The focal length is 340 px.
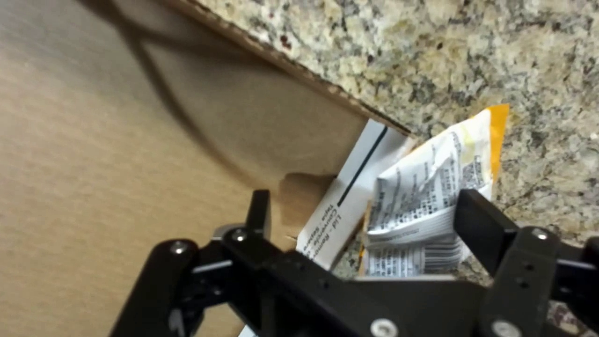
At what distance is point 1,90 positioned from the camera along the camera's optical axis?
147 millimetres

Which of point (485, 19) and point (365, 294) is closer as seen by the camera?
point (365, 294)

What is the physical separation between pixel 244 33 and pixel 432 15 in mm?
91

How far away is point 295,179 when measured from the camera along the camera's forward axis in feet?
0.61

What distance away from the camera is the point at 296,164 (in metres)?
0.18

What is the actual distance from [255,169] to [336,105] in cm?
5.4

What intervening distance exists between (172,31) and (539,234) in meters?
0.16

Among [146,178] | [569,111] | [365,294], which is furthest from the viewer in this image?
[569,111]

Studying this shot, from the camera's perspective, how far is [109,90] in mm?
154

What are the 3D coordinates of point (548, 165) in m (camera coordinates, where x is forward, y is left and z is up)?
(0.212, -0.152, 0.002)

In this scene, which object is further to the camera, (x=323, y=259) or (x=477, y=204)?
(x=323, y=259)

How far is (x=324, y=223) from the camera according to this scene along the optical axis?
18.8 centimetres

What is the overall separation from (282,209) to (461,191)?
0.09 metres

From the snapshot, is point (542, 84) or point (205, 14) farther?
point (542, 84)

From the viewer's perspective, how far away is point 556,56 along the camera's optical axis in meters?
0.19

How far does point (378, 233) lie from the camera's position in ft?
0.51

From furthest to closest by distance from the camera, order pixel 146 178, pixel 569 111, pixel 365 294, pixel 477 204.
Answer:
pixel 569 111 > pixel 146 178 > pixel 477 204 > pixel 365 294

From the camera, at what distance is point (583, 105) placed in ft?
0.66

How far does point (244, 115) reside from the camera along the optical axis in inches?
6.64

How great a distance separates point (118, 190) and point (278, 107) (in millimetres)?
90

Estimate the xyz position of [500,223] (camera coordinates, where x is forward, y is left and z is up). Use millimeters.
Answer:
(127, -73, -20)

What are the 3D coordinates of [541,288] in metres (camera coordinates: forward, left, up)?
(0.084, -0.058, -0.029)

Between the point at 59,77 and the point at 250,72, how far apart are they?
82mm
